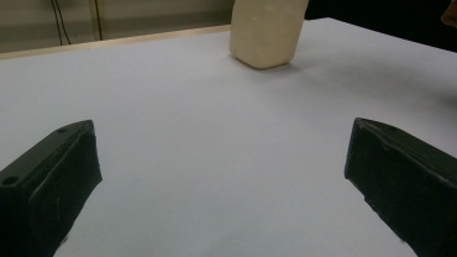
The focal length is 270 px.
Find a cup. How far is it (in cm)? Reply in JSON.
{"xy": [268, 10], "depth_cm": 33.7}
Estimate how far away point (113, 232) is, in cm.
17.0
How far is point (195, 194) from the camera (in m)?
0.199
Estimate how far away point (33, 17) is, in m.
1.252
